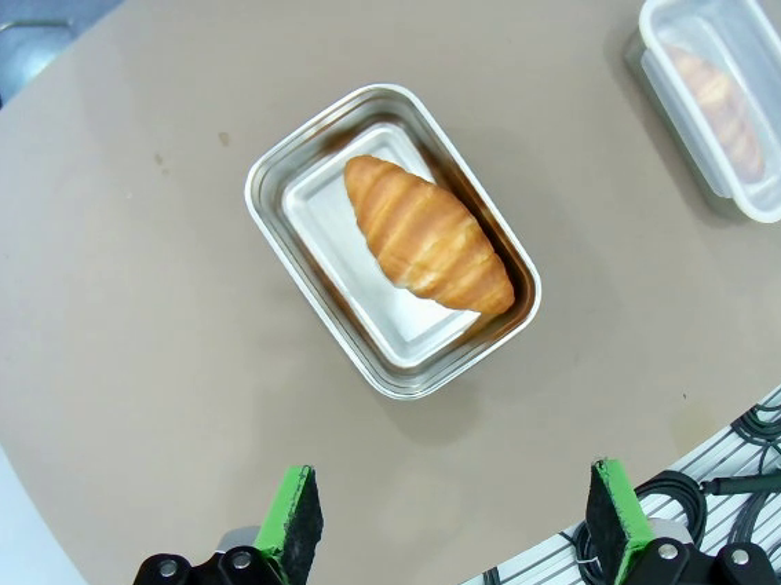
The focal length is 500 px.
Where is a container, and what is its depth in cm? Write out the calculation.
Location: (408, 344)
Endpoints: (309, 121), (477, 361)
Apparent size = √((477 - 309)² + (361 - 121)²) = 293 px
Actual size ≈ 19.3 cm
Distance from the camera = focal length · actual size / apparent size = 500 · 19.3 / 293 = 32.9 cm
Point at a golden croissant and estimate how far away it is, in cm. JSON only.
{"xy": [427, 241], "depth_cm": 31.0}
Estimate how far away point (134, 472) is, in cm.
36.9
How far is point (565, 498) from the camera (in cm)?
39.1
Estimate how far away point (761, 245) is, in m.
0.37
